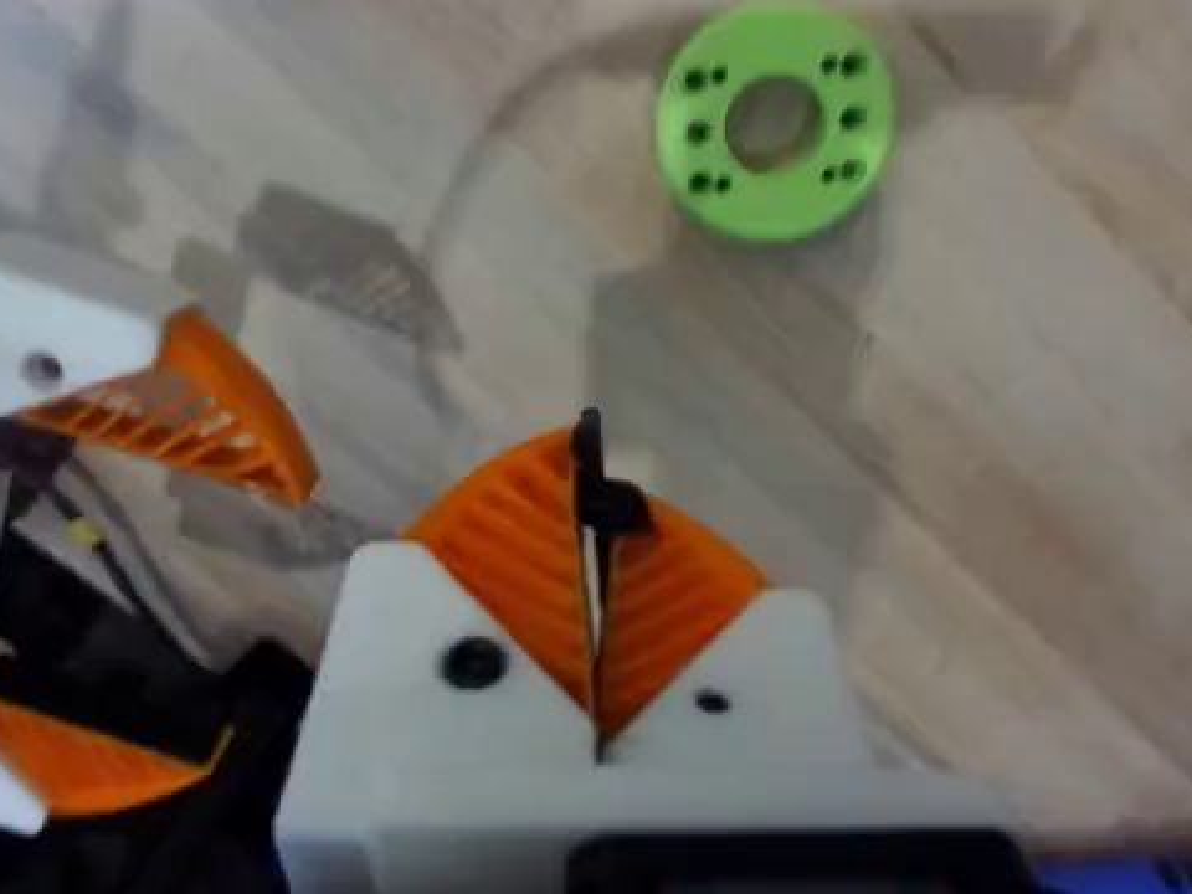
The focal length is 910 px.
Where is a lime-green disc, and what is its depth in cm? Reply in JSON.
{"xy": [776, 202], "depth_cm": 34.8}
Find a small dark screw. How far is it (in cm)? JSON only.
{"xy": [473, 659], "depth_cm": 13.8}
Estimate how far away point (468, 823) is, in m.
0.101
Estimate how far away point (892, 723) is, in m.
0.458
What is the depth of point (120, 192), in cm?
38.5
